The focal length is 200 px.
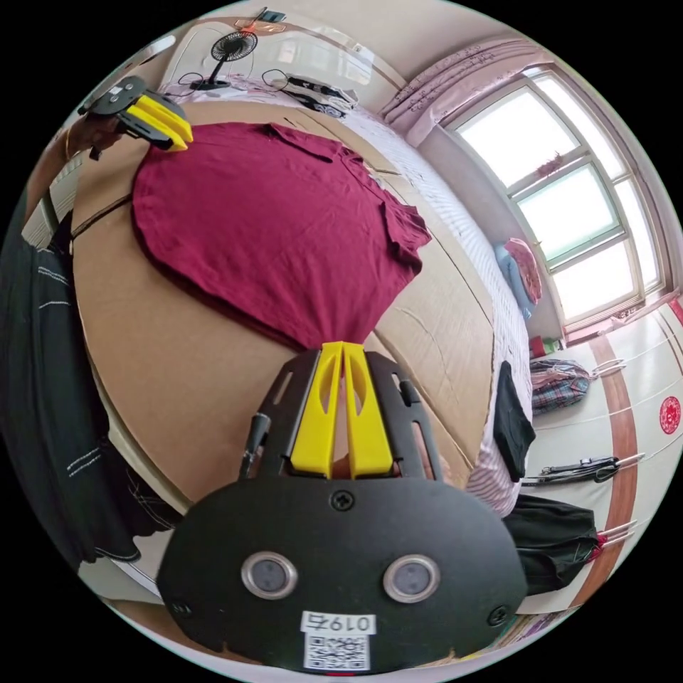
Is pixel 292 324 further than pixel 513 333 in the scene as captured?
No

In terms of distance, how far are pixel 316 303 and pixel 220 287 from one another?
0.142m

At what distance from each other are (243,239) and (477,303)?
0.962 metres

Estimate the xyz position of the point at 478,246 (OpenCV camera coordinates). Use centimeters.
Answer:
(128.0, -91.4, 146.7)

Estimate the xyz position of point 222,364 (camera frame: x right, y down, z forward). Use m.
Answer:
(-0.143, 0.023, 0.220)

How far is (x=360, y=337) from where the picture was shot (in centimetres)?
31.8

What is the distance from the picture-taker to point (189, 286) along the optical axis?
22.0 cm

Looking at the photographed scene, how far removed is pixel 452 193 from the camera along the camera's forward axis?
6.128 feet

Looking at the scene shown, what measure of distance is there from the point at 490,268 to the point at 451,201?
817mm

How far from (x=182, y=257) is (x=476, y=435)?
2.460 feet

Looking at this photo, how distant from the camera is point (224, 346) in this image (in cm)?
22.7

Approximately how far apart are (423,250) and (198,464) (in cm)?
78.3

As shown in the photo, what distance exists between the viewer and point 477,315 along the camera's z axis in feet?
2.417

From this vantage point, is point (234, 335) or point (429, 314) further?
point (429, 314)

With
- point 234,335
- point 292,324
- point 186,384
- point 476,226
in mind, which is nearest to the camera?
point 186,384

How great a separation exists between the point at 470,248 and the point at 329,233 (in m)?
1.416

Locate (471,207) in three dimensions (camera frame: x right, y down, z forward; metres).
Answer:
(1.845, -1.937, 2.064)

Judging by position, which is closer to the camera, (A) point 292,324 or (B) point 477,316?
(A) point 292,324

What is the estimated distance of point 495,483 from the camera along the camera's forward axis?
586 millimetres

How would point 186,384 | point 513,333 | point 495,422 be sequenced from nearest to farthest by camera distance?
point 186,384, point 495,422, point 513,333

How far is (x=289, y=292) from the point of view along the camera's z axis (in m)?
0.288

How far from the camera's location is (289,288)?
0.290 m

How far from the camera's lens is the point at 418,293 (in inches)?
19.30
